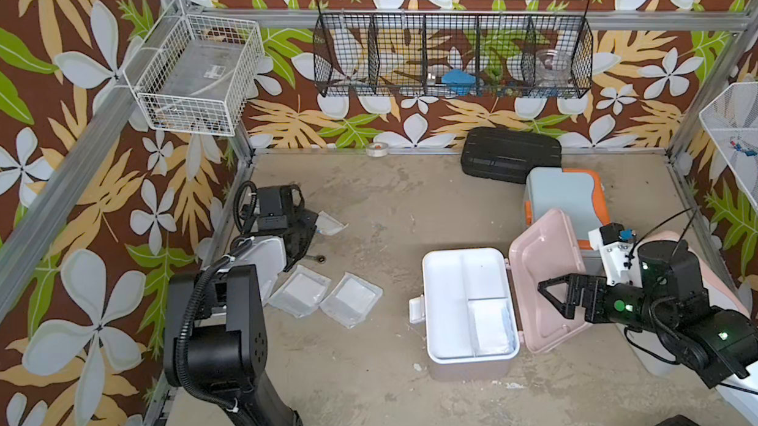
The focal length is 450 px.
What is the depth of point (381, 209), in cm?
112.2
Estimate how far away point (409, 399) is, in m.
0.84
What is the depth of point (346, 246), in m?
1.04
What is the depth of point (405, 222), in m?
1.09
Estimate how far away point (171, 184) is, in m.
0.93
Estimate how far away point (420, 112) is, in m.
1.18
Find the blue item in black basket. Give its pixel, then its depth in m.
(460, 81), 0.962 m
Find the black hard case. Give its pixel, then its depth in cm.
(494, 153), 114.3 cm
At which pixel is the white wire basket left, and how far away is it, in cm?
(191, 80), 85.6 cm
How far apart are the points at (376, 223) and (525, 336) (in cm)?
47.0
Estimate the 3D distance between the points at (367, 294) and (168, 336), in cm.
49.6
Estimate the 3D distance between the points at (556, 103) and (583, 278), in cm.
62.8
